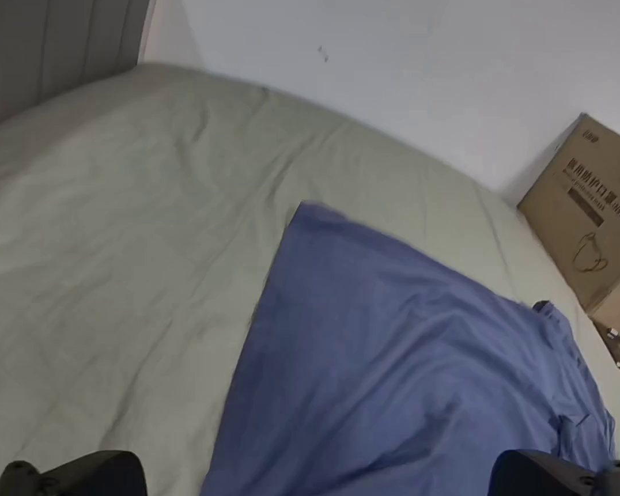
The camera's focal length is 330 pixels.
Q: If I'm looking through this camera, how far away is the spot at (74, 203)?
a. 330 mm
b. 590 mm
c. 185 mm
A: a. 330 mm
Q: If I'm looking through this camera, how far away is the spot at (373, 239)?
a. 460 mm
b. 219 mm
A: a. 460 mm
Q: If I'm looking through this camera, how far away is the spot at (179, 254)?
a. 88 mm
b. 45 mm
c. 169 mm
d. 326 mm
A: d. 326 mm
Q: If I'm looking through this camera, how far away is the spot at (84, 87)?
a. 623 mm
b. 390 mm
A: a. 623 mm
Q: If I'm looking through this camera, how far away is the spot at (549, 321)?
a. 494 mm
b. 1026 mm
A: a. 494 mm
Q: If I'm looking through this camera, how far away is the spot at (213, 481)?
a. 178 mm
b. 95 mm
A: a. 178 mm
